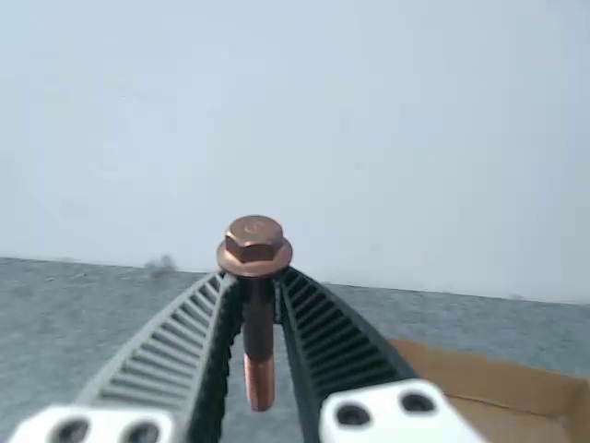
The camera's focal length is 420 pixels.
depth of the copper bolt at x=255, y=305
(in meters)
About 0.120 meters from the camera.
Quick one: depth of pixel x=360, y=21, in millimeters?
Around 311 millimeters.
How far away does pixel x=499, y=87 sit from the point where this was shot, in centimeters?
33.3 centimeters or so.
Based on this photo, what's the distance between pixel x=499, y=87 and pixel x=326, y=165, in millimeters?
I'd say 149 millimeters.
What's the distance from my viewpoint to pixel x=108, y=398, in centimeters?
The depth is 7.5 centimeters.
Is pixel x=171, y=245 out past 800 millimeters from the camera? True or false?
False
